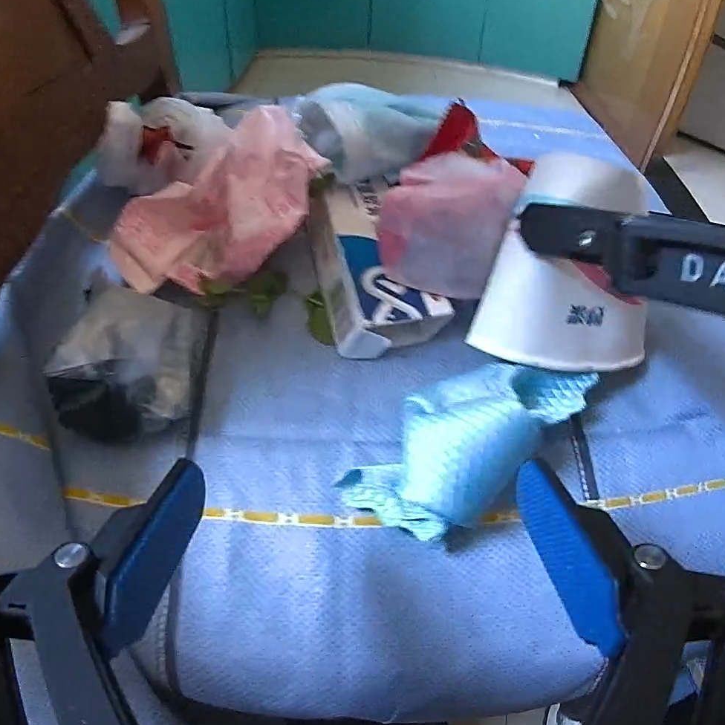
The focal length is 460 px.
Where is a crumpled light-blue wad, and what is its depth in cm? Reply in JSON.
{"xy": [460, 460], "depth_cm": 14.2}
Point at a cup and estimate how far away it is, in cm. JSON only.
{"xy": [556, 304], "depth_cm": 16.2}
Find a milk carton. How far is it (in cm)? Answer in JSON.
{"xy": [356, 290], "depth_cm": 19.9}
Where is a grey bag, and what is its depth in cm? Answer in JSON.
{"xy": [118, 364], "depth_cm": 15.5}
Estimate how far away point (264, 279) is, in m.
0.217
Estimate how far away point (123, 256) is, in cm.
20.4
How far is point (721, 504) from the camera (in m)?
0.153
